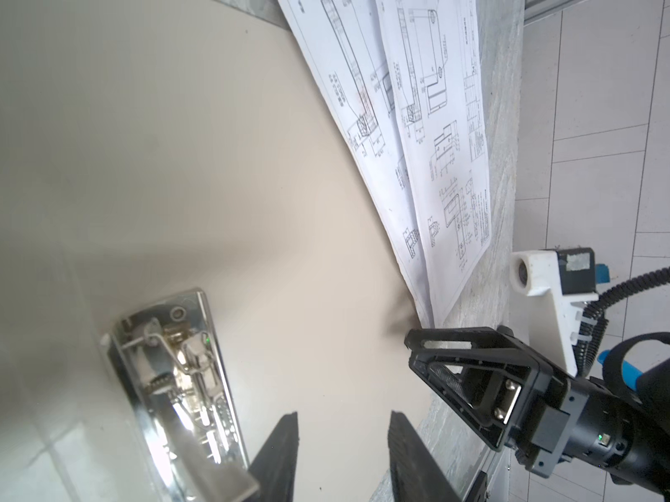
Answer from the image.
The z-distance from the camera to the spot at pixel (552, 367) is 185 millimetres.
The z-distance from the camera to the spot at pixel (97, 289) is 97 millimetres.
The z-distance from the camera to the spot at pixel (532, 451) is 172 millimetres.
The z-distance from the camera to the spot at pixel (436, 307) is 287 millimetres.
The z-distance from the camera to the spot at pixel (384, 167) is 208 millimetres.
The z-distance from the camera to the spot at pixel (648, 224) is 445 millimetres.
